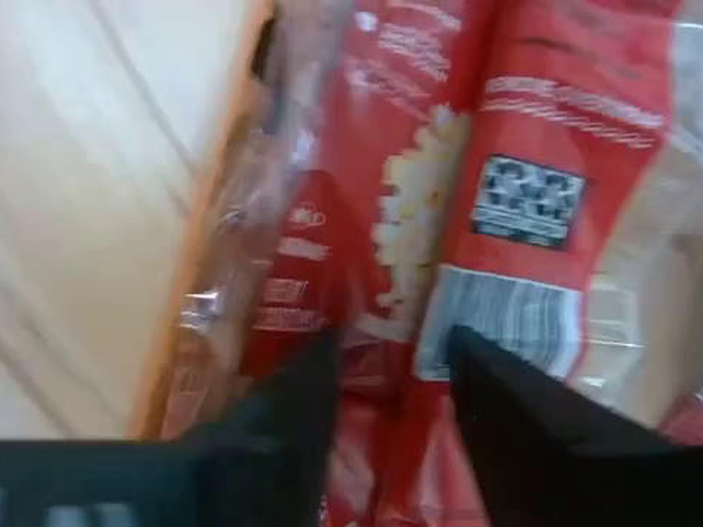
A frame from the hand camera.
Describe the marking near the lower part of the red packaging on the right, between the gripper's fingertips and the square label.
It is a white barcode panel with thin dark vertical stripes.

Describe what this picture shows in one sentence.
A blurry close-up shows shiny red plastic food packaging with clear sections lying beside a pale wood-look surface, with dark gripper fingers at the bottom.

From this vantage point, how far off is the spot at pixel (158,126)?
13.1 centimetres.

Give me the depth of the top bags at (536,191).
11.5 centimetres.

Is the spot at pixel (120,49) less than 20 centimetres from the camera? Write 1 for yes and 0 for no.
1

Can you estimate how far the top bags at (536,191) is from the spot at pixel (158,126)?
10.2 centimetres.

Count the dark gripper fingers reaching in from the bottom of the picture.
Two fingers

